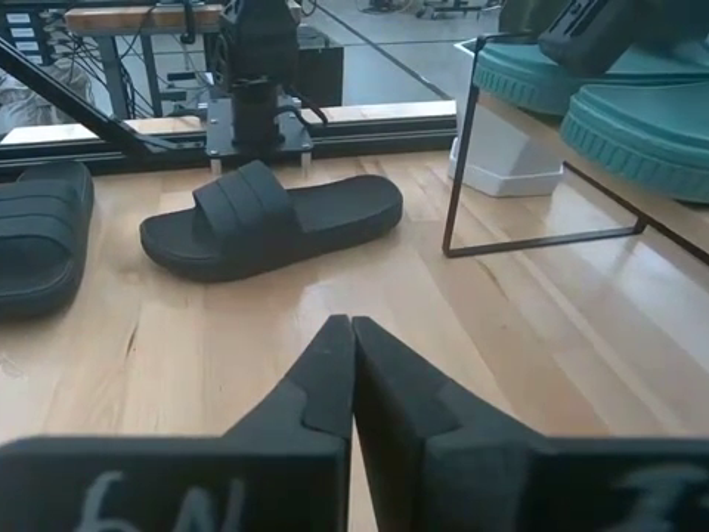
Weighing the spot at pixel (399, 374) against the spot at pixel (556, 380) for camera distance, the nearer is the spot at pixel (399, 374).
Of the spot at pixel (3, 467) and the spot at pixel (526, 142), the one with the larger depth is the spot at pixel (526, 142).
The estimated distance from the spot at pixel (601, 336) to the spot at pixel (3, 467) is 388 millimetres.
